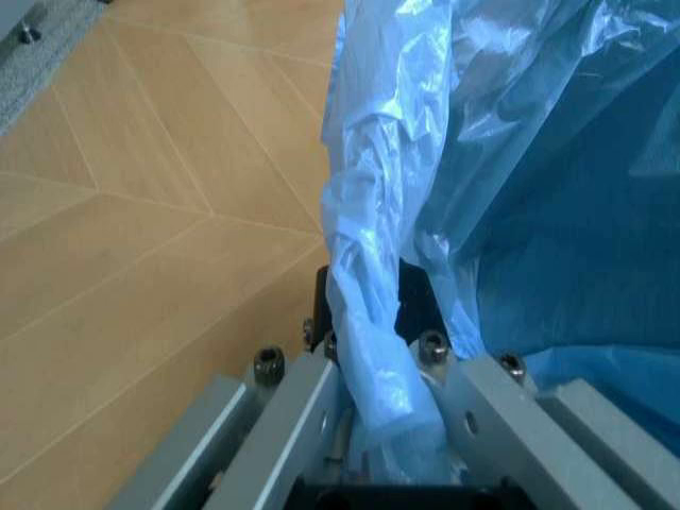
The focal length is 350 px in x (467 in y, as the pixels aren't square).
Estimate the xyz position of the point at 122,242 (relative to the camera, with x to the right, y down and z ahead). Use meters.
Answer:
(-0.344, -0.018, 0.557)

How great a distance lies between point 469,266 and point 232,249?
16.49 inches

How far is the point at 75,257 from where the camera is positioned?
53.6 centimetres

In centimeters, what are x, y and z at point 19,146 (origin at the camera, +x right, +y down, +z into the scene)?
(-56.6, -15.1, 61.9)

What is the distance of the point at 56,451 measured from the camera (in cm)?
42.0

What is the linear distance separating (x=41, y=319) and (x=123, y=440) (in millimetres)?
192

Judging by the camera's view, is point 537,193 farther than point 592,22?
Yes

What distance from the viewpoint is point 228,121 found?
0.708 meters

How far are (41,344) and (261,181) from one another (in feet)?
1.227

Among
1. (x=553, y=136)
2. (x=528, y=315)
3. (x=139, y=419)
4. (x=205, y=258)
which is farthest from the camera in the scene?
(x=205, y=258)

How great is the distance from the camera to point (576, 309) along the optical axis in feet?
0.714

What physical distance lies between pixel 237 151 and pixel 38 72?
0.435 m

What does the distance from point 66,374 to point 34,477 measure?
9.4 cm

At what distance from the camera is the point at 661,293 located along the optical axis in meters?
0.182

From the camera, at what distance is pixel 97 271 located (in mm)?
529

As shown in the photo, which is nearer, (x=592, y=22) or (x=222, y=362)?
(x=592, y=22)

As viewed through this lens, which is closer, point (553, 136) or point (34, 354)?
point (553, 136)

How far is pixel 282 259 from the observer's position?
577 millimetres

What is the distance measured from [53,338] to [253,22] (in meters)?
0.693

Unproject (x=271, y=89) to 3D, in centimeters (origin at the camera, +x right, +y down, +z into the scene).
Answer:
(-14.1, -28.1, 76.9)

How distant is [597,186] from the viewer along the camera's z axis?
0.631 feet

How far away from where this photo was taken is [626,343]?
0.197 meters

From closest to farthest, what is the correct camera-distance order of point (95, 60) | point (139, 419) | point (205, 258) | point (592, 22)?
point (592, 22)
point (139, 419)
point (205, 258)
point (95, 60)
